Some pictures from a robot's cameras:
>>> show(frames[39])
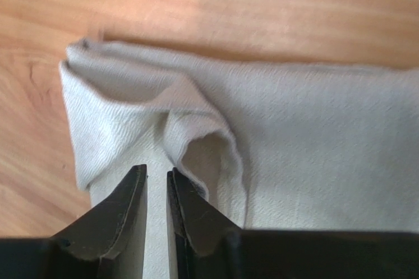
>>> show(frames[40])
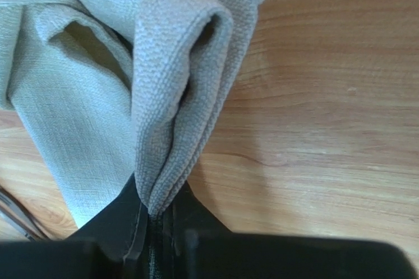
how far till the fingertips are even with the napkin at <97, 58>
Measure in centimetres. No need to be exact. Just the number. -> 3
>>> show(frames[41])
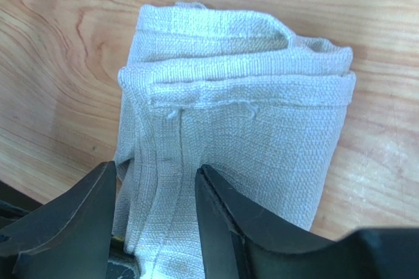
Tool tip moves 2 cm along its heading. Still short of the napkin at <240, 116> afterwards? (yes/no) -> No.
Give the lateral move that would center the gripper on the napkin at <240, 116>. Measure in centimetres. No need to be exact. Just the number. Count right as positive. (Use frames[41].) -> 3
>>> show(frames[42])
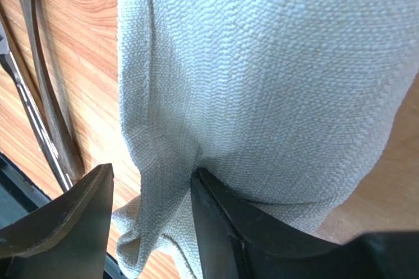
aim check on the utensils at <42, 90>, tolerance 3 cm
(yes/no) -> No.
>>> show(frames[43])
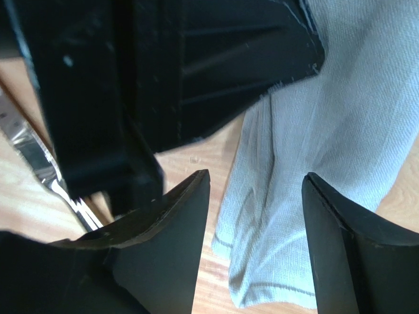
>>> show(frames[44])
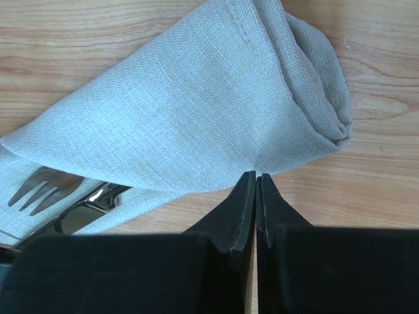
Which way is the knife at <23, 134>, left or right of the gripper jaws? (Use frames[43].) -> left
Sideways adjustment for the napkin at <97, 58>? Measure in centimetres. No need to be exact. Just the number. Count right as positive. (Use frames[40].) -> -2
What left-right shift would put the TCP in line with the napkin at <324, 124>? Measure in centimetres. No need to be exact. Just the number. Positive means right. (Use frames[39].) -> 6
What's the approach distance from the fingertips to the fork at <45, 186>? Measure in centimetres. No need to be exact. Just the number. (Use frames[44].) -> 2
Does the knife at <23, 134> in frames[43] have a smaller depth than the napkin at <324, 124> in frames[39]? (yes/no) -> No.
